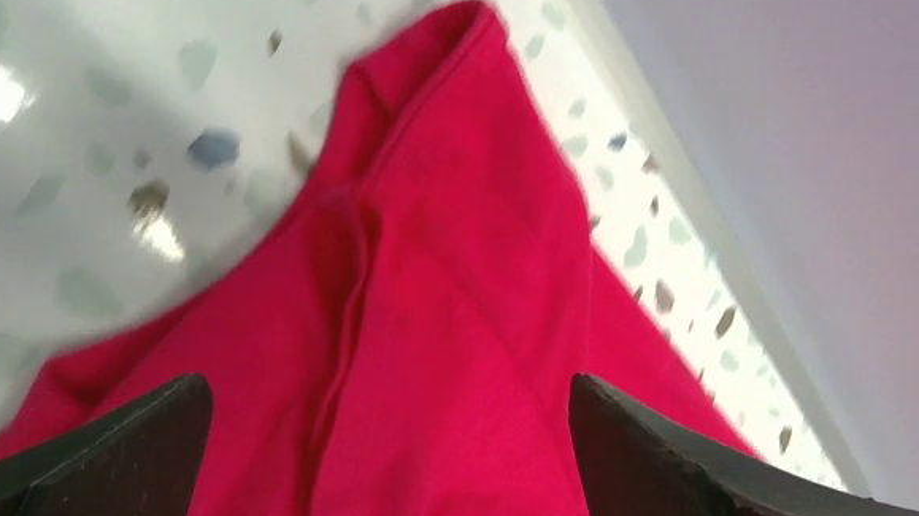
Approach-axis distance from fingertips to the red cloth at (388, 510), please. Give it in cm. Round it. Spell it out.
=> Two centimetres.
